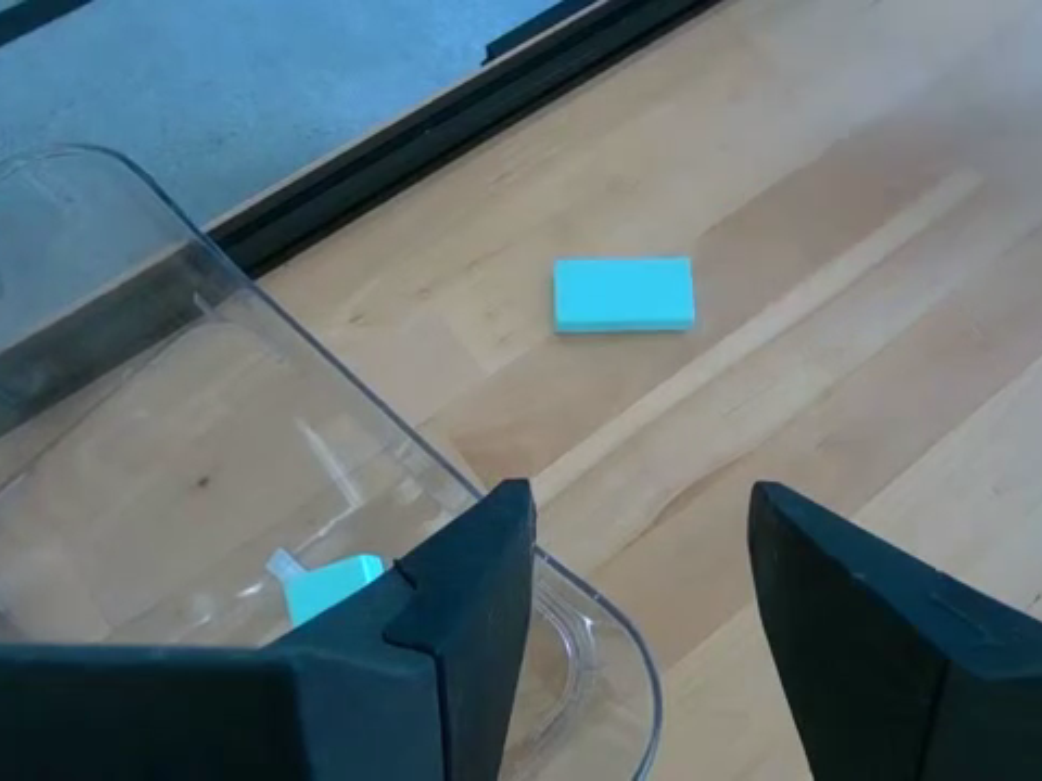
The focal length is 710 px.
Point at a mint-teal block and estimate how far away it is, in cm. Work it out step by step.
Location: (617, 293)
Edges: (554, 296), (693, 293)
Apparent size = √((693 − 554)² + (296 − 293)²) = 139 px
Actual size ≈ 6.2 cm
Distance from the camera = focal length × actual size ÷ apparent size = 710 × 6.2 ÷ 139 = 31.7 cm
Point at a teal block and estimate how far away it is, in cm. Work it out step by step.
Location: (318, 589)
Edges: (287, 605), (376, 555)
Apparent size = √((376 − 287)² + (605 − 555)²) = 102 px
Actual size ≈ 3.6 cm
Distance from the camera = focal length × actual size ÷ apparent size = 710 × 3.6 ÷ 102 = 25.1 cm
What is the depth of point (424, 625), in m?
0.06
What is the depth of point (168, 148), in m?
1.24
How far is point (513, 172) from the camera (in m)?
0.34
